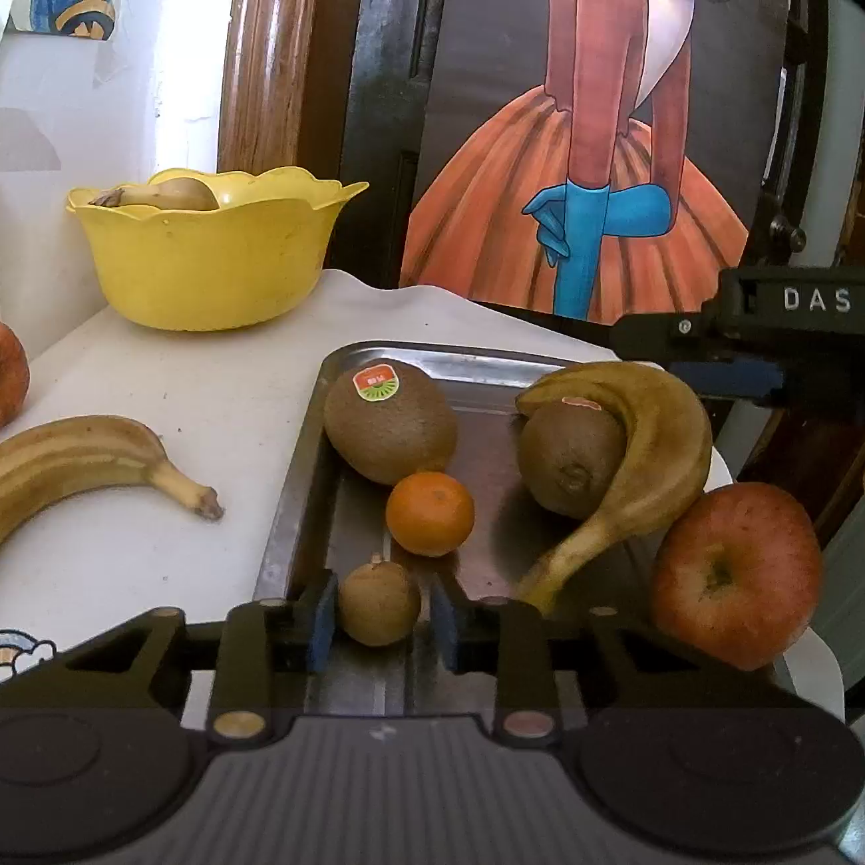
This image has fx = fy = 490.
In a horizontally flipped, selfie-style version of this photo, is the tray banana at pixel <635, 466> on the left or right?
left
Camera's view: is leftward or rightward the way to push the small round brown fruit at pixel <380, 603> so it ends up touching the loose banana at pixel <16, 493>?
leftward
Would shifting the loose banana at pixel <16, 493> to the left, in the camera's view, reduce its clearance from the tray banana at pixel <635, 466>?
no
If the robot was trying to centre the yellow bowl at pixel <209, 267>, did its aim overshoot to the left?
no
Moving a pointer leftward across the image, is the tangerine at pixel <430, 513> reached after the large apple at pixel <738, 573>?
yes
